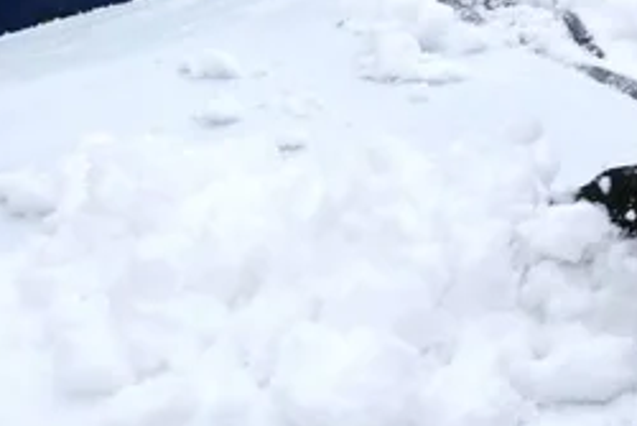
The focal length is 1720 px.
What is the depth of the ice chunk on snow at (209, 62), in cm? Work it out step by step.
Endpoints: (180, 65), (239, 65)
Real size ≈ 8.0 cm
Size in pixels = 239 − 180 = 59 px
Depth = focal length × real size ÷ size in pixels = 1720 × 8.0 ÷ 59 = 233.2 cm
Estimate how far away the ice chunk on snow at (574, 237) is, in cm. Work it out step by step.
Endpoints: (518, 243), (616, 230)
Real size ≈ 10.6 cm
Size in pixels = √((616 − 518)² + (243 − 230)²) = 99 px
Depth = focal length × real size ÷ size in pixels = 1720 × 10.6 ÷ 99 = 184.2 cm
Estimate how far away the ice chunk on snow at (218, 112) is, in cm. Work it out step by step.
Endpoints: (194, 116), (242, 110)
Real size ≈ 6.1 cm
Size in pixels = √((242 − 194)² + (116 − 110)²) = 48 px
Depth = focal length × real size ÷ size in pixels = 1720 × 6.1 ÷ 48 = 218.6 cm
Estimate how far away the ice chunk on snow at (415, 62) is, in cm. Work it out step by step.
Endpoints: (362, 65), (462, 68)
Real size ≈ 13.2 cm
Size in pixels = √((462 − 362)² + (68 − 65)²) = 100 px
Depth = focal length × real size ÷ size in pixels = 1720 × 13.2 ÷ 100 = 227.0 cm
